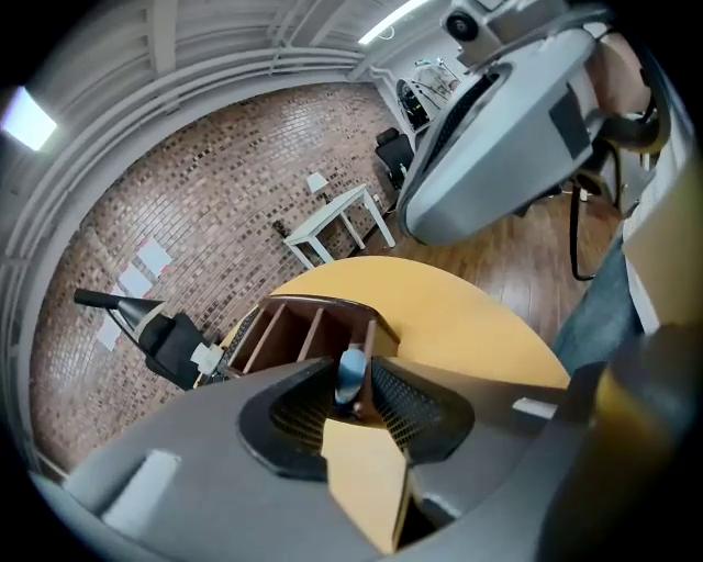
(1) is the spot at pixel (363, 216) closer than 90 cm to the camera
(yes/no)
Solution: No.
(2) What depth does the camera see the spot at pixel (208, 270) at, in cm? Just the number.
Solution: 122.3
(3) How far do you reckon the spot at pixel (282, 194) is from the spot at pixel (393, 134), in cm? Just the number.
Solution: 178.9
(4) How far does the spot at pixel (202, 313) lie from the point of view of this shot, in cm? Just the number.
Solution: 121.1
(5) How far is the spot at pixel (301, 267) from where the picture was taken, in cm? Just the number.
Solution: 179.3
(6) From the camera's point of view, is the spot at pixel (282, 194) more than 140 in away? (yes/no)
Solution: No.
